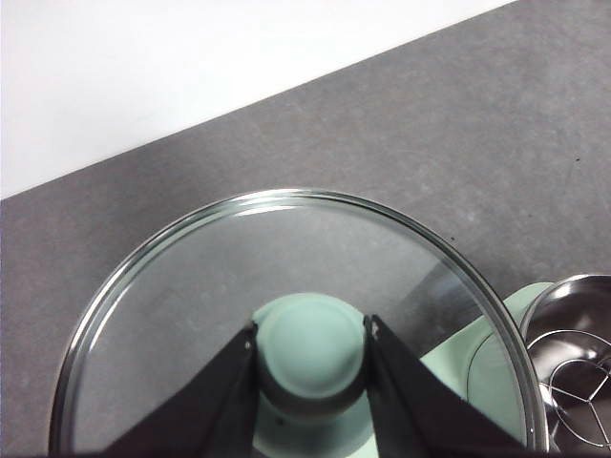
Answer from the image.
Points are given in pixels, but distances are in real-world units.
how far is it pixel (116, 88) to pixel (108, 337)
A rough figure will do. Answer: About 36cm.
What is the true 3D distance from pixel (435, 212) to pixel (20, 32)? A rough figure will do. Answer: My estimate is 43cm.
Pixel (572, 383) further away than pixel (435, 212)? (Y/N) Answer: N
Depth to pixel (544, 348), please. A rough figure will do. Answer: The camera is 36cm from pixel (544, 348).
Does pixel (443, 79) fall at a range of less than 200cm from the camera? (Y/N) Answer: Y
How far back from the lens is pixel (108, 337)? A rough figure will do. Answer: Estimated at 15cm.
